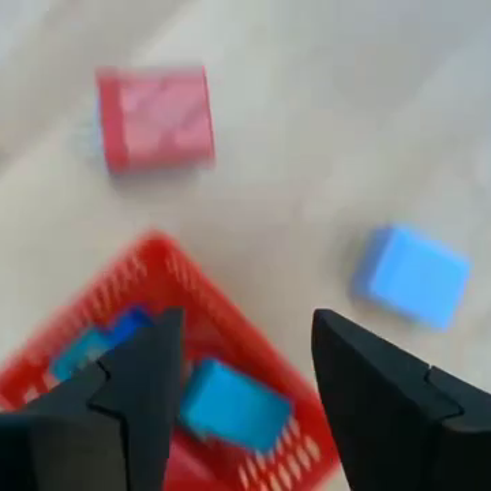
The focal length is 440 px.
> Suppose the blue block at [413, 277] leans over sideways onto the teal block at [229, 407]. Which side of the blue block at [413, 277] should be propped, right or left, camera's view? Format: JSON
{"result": "left"}
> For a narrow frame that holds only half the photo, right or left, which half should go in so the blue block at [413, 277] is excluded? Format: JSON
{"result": "left"}
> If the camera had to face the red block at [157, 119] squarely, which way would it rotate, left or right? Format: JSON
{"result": "left"}
